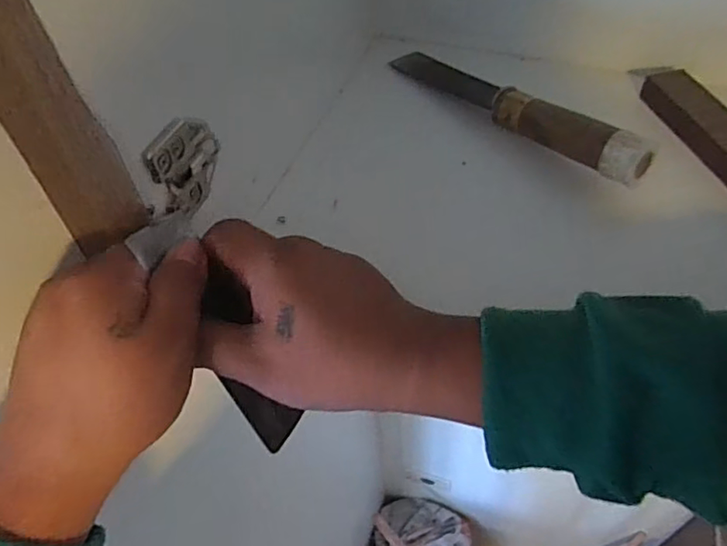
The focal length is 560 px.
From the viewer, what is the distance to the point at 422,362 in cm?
25.4

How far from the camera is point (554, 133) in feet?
1.308

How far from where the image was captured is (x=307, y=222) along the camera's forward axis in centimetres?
39.4

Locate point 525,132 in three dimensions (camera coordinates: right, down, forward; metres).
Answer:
(0.122, -0.106, 0.416)

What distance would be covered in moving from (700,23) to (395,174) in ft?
1.838

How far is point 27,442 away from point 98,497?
0.035 meters

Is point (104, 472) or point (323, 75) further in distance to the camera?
point (323, 75)

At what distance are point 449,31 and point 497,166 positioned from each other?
18.1 cm

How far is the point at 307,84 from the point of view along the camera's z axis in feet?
1.580

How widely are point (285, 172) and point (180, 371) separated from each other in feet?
0.669

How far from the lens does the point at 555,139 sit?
0.399 m

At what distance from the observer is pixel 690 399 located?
8.67 inches

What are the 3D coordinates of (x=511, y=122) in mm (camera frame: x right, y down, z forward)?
(113, -115, 421)

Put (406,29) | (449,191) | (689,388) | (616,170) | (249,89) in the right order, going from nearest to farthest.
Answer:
(689,388) < (616,170) < (449,191) < (249,89) < (406,29)

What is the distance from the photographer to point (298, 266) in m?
0.269

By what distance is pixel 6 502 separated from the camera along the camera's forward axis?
0.218m

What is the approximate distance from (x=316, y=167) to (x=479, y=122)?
0.135 m

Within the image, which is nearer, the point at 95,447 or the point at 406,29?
the point at 95,447

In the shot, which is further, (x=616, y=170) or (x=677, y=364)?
(x=616, y=170)

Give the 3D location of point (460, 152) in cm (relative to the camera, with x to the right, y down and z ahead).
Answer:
(7.4, -9.2, 42.4)

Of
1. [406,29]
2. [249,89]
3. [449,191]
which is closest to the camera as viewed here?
[449,191]

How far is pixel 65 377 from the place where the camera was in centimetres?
22.9

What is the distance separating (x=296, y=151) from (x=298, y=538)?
0.821 meters
